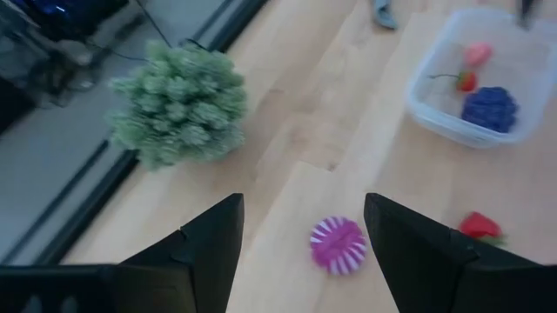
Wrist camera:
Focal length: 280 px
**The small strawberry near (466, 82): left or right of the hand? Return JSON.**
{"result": "right"}

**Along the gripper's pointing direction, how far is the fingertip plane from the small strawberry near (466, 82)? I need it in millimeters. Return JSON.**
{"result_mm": 254}

